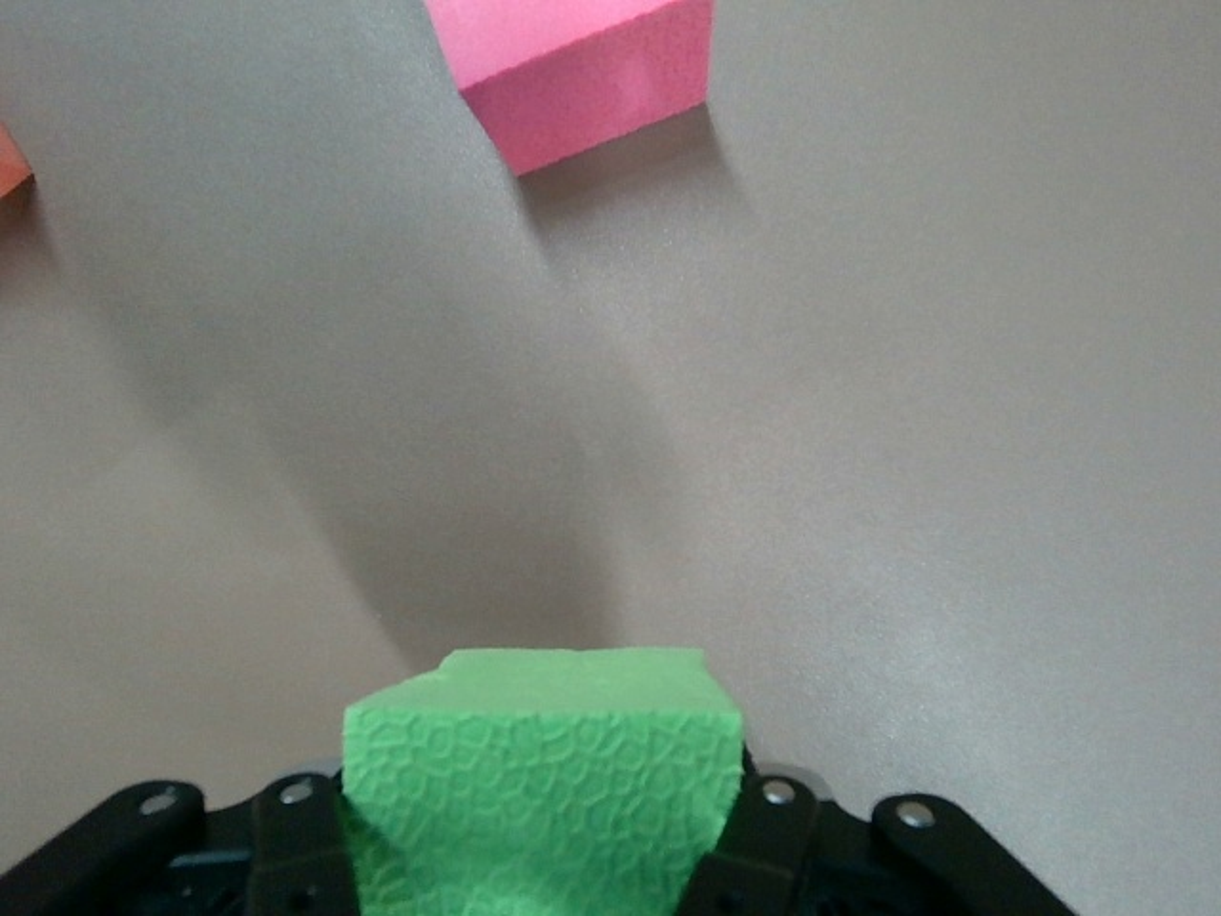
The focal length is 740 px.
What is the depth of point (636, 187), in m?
0.218
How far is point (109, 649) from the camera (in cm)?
23.9
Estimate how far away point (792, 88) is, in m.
0.213
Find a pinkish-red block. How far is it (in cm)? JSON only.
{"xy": [558, 77], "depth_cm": 17.0}
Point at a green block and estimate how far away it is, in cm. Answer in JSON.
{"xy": [523, 781], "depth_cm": 10.9}
